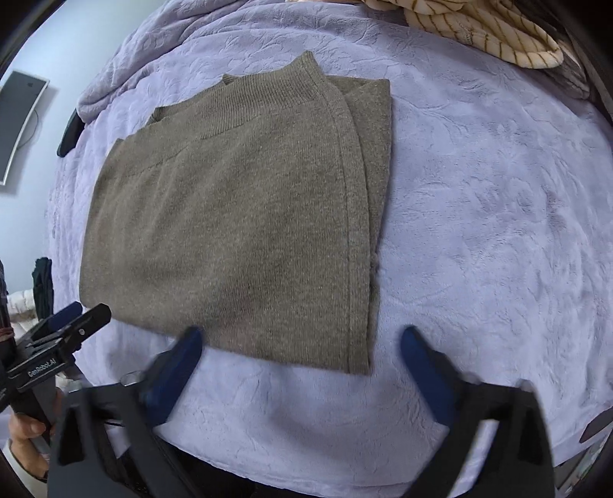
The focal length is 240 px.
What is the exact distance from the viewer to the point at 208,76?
0.750 ft

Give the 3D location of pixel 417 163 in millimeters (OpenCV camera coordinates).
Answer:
(89, -74, 153)

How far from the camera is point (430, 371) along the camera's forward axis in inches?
2.99

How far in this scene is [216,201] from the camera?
0.196 meters

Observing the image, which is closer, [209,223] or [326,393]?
[326,393]

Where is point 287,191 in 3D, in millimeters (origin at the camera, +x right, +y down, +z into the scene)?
(-10, -53, 174)

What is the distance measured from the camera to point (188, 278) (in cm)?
20.3

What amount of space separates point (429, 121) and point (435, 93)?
4.0 centimetres

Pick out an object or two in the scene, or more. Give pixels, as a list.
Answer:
- bunched lilac blanket [127,88]
- dark monitor [19,122]

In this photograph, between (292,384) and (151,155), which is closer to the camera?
(292,384)

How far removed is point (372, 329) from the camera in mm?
151

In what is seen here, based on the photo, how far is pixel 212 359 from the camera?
7.33 inches

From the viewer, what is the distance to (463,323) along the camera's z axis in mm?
132

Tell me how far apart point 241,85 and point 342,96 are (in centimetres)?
12.3

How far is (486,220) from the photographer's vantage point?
0.433 feet

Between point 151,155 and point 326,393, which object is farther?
point 151,155

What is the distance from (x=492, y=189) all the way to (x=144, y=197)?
36.3cm

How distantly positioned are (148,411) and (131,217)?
10.98 inches
